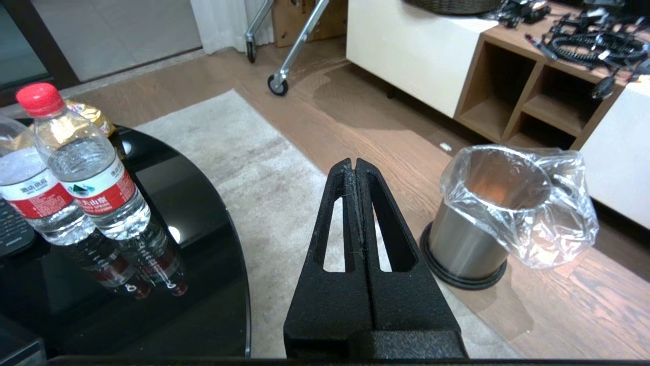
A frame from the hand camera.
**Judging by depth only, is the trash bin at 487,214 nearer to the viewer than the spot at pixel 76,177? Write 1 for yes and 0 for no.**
0

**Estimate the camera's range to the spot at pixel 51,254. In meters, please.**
0.420 m

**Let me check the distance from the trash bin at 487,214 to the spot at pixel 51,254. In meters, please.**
0.716 m

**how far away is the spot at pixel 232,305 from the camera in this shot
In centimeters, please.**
36.8 cm

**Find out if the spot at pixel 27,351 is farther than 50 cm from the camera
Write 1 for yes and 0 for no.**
0

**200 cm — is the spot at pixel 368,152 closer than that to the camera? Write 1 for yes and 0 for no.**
1

